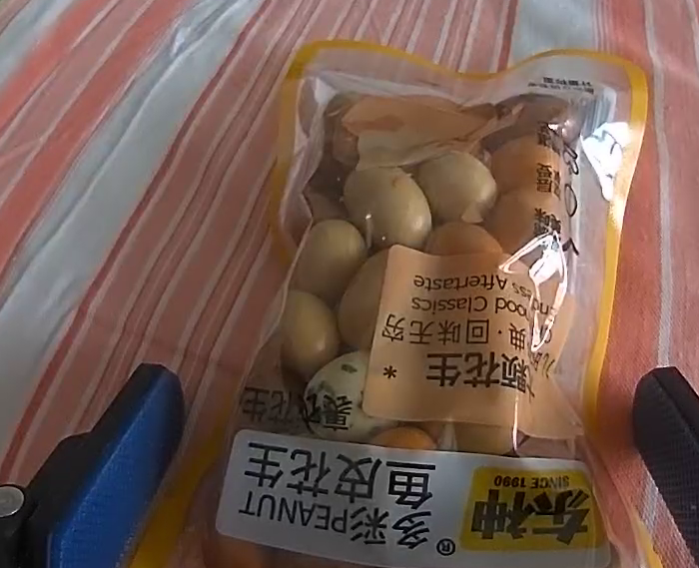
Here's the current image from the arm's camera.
[request] closer one? point 162,298 / point 304,328
(A) point 304,328
(B) point 162,298
[reply] A
[request] Looking at this photo, is point 35,222 or point 582,474 farther from where the picture was taken?
(A) point 35,222
(B) point 582,474
[reply] A
[request] depth from camera for point 137,162
(A) 107 mm
(B) 164 mm
(C) 69 mm
(D) 45 mm
[reply] B
[request] What's the range from the camera to point 1,332?
(A) 139 mm
(B) 67 mm
(C) 33 mm
[reply] A
[request] Tell me the distance from the viewpoint to point 435,170.
(A) 228 mm
(B) 114 mm
[reply] B
[request] I'd like to know the distance between point 137,162 and point 162,298.
(A) 32 mm
(B) 46 mm
[reply] B
[request] Give the 3D distance separating point 35,222 and point 304,328.
(A) 98 mm
(B) 186 mm
[reply] A
